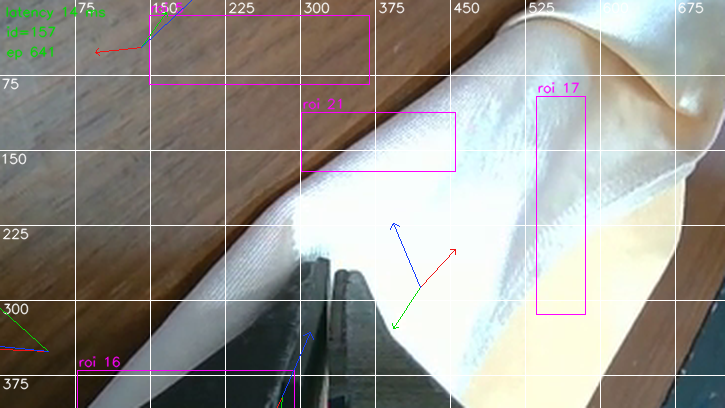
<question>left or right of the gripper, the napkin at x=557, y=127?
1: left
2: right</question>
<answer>2: right</answer>
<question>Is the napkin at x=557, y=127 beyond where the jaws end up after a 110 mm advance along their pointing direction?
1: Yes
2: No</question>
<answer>2: No</answer>
